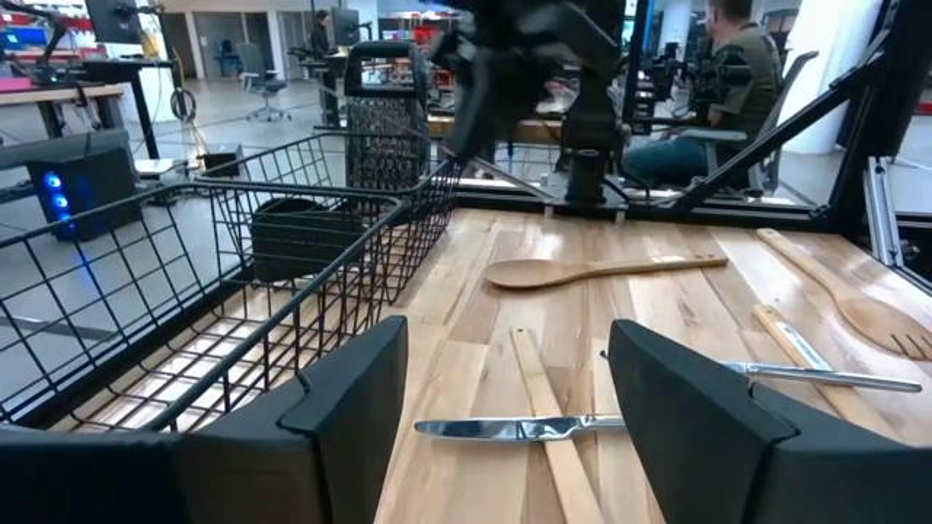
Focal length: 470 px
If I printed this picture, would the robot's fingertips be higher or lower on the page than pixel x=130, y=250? lower
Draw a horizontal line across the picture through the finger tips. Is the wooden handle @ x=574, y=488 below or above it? below
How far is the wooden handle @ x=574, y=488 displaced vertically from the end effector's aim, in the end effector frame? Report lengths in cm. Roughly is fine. down: 16
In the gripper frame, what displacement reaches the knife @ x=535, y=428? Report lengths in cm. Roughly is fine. right: 3, then down: 15, then forward: 16
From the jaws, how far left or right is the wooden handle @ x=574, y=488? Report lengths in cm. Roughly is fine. right: 5
